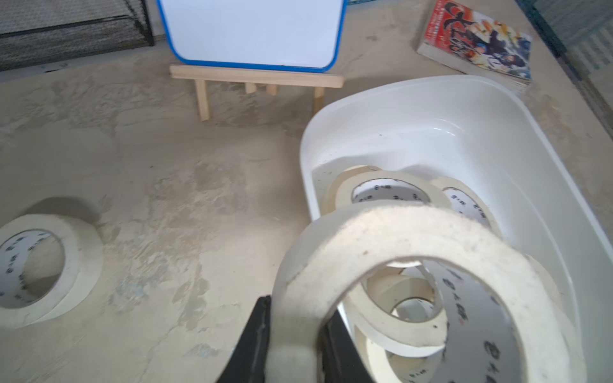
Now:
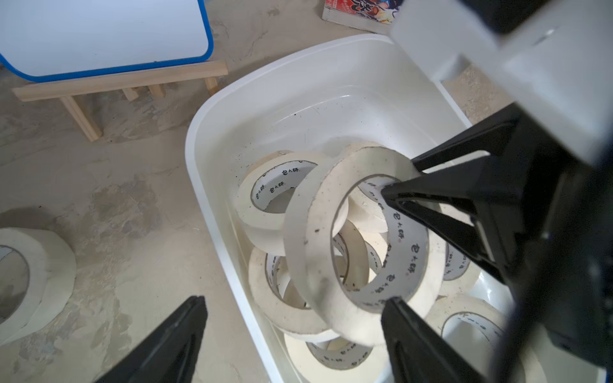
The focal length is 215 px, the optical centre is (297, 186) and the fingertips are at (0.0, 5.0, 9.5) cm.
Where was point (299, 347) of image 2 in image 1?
[379, 354]
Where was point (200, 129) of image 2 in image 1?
[313, 131]
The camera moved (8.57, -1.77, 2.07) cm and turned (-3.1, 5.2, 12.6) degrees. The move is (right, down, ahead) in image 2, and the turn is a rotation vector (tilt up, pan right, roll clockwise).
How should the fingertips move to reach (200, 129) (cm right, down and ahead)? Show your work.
In image 1: (313, 131)
Lens distortion: small
Without the rotation = (313, 131) rotated by (3.1, -5.2, -12.6) degrees = (280, 118)
Parallax in x = 280 − 200 = 80 px
Pixels from centre = 280 − 297 = -17 px
Depth = (focal length × move right − pixels from centre × move ahead) / parallax = (215 × 8.57 − (-17) × 2.07) / 80 = (1842.55 − (-35.19)) / 80 = 1877.74 / 80 = 23.5 cm
Right of the camera ≈ -10.5 cm
Down from the camera ≈ -5.8 cm
Offset = (right, down, depth) − fingertips = (-10.5, -5.8, 23.5) − (0.0, 5.0, 9.5) = (-10.5, -10.8, 14.0) cm
Would closing now pinch that exact spot? no
